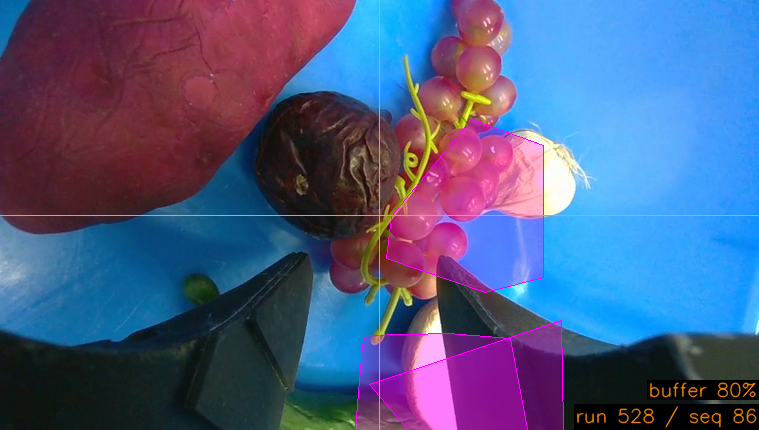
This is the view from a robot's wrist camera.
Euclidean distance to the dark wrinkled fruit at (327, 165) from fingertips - 4.9 centimeters
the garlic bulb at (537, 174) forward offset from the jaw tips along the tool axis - 5.4 centimeters
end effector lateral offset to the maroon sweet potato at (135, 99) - 4.6 centimeters to the left
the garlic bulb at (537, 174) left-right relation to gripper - right
